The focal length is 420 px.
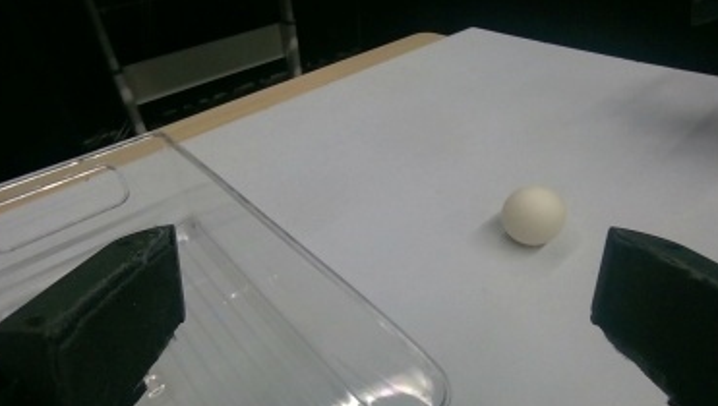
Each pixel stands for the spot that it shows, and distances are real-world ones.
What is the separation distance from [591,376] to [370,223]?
0.172m

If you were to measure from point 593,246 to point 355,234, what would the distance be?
16.8 centimetres

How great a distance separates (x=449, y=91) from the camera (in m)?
0.508

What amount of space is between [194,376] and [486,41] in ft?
1.979

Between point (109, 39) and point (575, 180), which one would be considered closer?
point (575, 180)

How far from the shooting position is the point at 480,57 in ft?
1.934

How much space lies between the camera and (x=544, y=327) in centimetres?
24.4

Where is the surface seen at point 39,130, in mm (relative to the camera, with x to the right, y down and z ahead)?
(-884, -201, 1140)

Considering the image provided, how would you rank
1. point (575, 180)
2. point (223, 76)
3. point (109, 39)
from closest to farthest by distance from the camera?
point (575, 180) → point (109, 39) → point (223, 76)

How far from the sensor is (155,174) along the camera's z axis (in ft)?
0.981

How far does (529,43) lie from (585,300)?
0.483 metres

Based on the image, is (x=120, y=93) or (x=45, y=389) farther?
(x=120, y=93)

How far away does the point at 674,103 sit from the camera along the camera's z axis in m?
0.457

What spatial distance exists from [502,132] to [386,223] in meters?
0.180

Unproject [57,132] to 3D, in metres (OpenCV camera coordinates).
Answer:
(-0.863, -0.202, 1.178)

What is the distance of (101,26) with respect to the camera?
4.450 ft

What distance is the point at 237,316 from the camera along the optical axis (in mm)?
258

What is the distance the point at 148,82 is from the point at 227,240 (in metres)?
1.590

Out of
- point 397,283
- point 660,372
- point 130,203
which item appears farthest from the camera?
point 130,203

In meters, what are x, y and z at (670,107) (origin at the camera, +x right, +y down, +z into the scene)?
(0.329, -0.101, 0.450)

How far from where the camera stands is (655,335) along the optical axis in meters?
0.074

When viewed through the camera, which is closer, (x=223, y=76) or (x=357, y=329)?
(x=357, y=329)

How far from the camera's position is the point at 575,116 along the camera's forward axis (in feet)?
1.455
